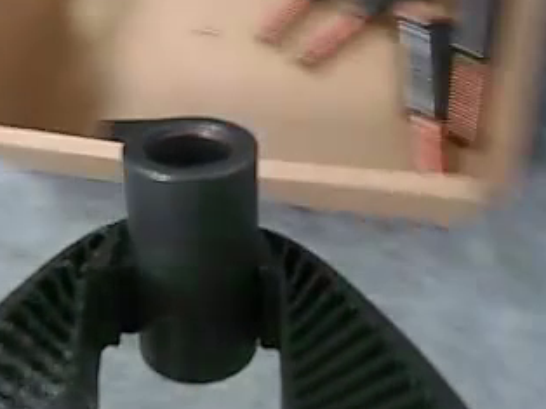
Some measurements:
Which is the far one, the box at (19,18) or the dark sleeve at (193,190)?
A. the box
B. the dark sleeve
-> A
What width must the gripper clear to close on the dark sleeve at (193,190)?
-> 2.0 cm
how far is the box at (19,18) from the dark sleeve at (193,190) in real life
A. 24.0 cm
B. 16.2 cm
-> A
